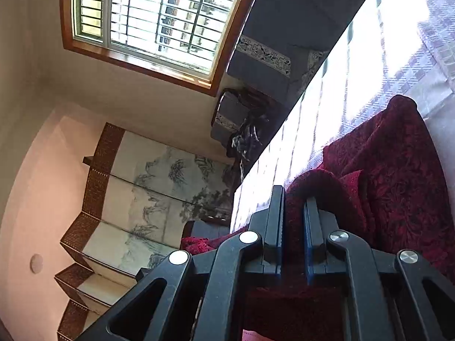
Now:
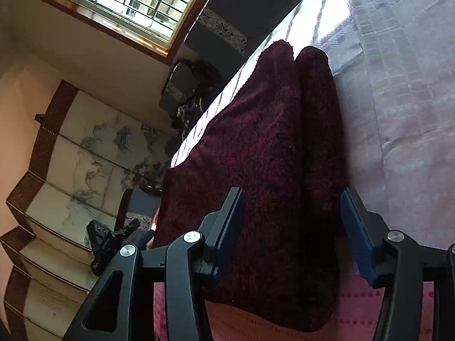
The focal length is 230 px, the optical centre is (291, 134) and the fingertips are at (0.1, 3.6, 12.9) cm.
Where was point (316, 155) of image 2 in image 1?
[429, 225]
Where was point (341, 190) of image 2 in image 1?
out of view
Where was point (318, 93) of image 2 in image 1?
[419, 152]
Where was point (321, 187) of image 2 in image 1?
[438, 259]
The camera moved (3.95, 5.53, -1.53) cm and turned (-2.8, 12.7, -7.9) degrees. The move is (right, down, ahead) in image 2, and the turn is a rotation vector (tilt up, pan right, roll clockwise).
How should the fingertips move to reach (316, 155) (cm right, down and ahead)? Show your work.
Match in image 1: (429, 225)
Lens distortion: too large to triangulate
Estimated depth ≈ 16.8 cm
Right of the camera = (x - centre x) · depth / focal length = (316 - 291) · 16.8 / 230 = 1.8 cm
Down from the camera = (y - centre y) · depth / focal length = (155 - 134) · 16.8 / 230 = 1.5 cm
From the fingertips = (right, down, depth) - fingertips = (1.8, 1.5, 16.8) - (0.1, 3.6, 12.9) = (1.7, -2.1, 3.9) cm
Is that point where the fingertips would close? no
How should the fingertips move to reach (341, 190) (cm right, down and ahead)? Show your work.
Match in image 1: out of view, so can't triangulate
Estimated depth ≈ 15.2 cm
Right of the camera ≈ 3.4 cm
Down from the camera ≈ 3.9 cm
From the fingertips = (right, down, depth) - fingertips = (3.4, 3.9, 15.2) - (0.1, 3.6, 12.9) = (3.3, 0.3, 2.3) cm
Is that point where the fingertips would close? no
